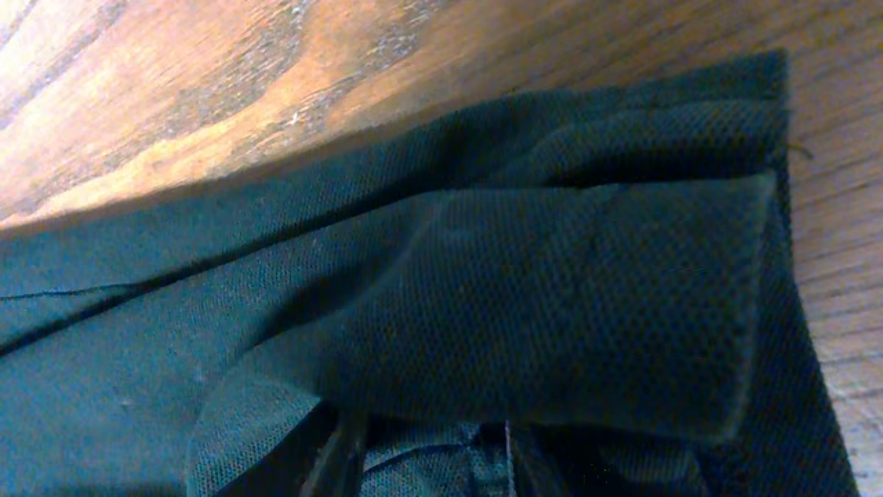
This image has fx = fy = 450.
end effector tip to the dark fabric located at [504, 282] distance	2 in
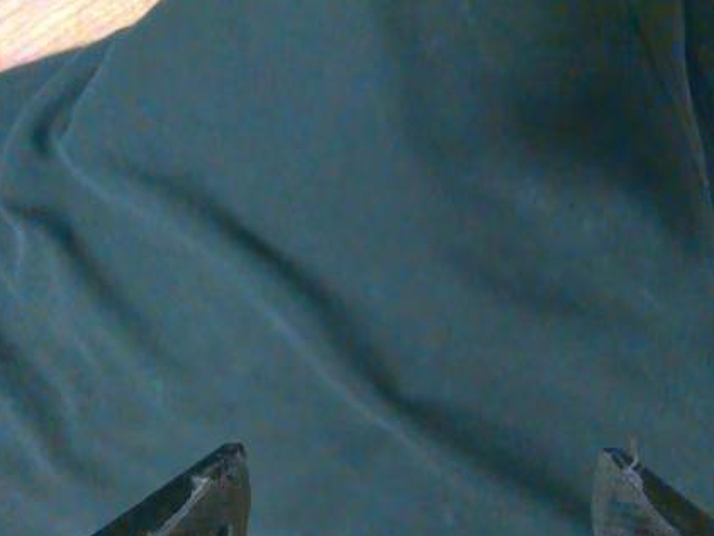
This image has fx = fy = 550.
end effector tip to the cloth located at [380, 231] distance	6 in
